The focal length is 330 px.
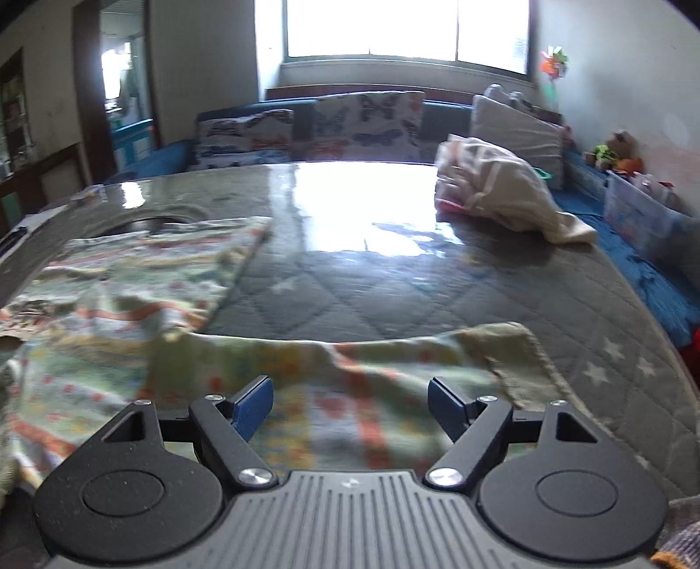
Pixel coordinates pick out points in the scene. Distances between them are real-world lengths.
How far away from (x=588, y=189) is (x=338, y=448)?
1.796 m

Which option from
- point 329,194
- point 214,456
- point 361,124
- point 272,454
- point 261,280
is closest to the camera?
point 214,456

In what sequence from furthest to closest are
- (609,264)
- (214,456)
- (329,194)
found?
(329,194), (609,264), (214,456)

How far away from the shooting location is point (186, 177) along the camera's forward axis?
53.1 cm

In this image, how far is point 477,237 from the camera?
1.026ft

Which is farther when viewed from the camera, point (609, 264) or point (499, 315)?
point (609, 264)

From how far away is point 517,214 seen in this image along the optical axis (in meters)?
0.304

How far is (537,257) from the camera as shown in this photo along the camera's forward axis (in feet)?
0.941

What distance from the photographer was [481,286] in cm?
24.7

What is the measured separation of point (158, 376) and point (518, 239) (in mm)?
349

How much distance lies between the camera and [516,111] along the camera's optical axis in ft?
4.720

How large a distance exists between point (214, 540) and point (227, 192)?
1.556ft

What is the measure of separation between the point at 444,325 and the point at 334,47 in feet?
8.911

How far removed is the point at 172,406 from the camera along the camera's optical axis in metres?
0.154

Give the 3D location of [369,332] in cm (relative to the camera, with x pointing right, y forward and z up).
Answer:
(1.2, 20.8, -1.9)

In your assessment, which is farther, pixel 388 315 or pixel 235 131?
pixel 235 131

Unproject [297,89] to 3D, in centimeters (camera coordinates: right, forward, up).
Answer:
(-34.5, 177.9, 140.2)

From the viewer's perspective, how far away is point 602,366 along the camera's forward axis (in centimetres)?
17.6

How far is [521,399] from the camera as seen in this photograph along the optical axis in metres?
0.160

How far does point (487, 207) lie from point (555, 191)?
1480 mm

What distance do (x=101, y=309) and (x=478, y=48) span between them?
9.624ft

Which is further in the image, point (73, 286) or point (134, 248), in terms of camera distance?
point (134, 248)

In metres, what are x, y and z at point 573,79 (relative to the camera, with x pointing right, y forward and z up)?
(1.488, 1.374, 1.493)
